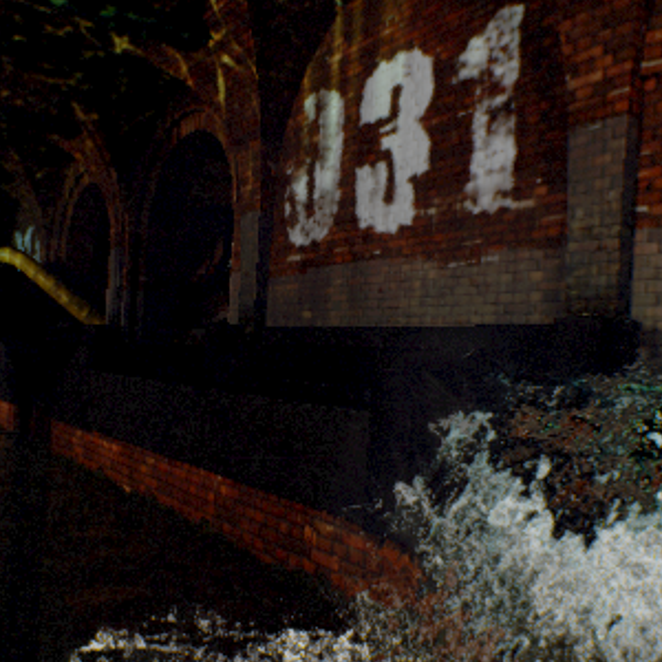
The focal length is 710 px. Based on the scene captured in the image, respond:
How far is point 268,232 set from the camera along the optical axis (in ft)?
31.3

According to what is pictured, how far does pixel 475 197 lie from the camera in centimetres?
687

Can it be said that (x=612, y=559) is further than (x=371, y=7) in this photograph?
No

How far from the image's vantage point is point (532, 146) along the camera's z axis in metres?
6.42

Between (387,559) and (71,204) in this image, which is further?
(71,204)

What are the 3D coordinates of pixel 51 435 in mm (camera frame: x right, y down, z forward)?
(-4200, 1574, 10111)

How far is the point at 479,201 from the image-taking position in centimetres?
683

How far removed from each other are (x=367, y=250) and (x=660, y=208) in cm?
326

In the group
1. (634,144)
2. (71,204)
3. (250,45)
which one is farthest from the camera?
(71,204)

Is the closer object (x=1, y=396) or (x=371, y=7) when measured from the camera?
(x=371, y=7)

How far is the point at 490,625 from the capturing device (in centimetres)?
363

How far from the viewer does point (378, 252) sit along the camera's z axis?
787cm

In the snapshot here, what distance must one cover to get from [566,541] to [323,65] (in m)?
7.17

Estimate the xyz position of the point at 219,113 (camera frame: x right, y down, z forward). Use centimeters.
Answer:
(-161, -304, 985)

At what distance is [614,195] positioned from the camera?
18.3 feet

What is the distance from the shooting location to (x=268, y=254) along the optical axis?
9554 millimetres

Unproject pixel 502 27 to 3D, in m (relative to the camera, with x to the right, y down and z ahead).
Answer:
(1.53, -2.78, 6.79)

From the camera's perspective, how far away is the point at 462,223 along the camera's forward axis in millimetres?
6975

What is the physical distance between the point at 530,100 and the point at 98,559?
654 centimetres

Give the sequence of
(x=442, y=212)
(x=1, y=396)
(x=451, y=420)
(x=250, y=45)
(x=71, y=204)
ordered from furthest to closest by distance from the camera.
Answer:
(x=71, y=204) > (x=1, y=396) > (x=250, y=45) > (x=442, y=212) > (x=451, y=420)

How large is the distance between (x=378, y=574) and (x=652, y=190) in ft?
11.2

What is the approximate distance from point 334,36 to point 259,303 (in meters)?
3.46

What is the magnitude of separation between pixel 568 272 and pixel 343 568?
9.73 feet
